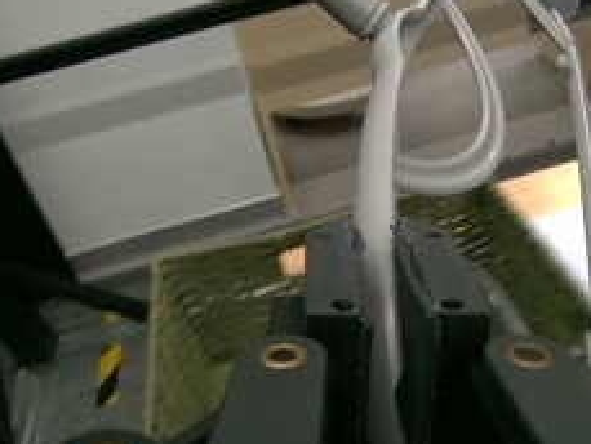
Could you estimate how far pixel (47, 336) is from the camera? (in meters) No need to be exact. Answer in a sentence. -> I'd say 1.4 metres.
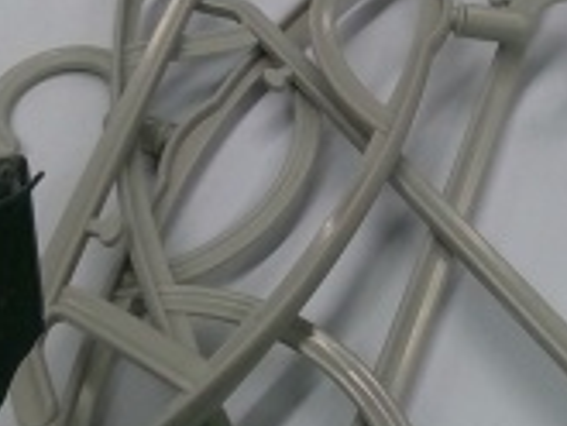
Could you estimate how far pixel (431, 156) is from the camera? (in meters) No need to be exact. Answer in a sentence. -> I'd say 0.3 metres.
